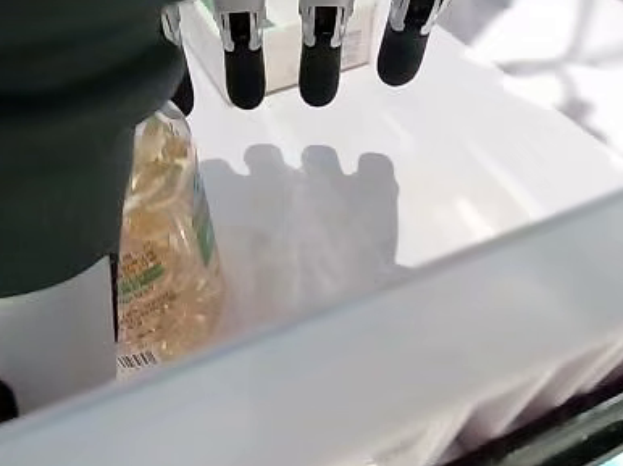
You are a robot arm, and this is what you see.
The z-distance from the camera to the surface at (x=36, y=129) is 0.047 m.
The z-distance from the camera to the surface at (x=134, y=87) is 0.051 m.
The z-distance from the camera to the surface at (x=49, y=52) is 0.045 m.
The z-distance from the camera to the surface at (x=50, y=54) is 0.045 m.
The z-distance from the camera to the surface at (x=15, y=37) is 0.042 m.
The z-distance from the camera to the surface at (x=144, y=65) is 0.051 m.
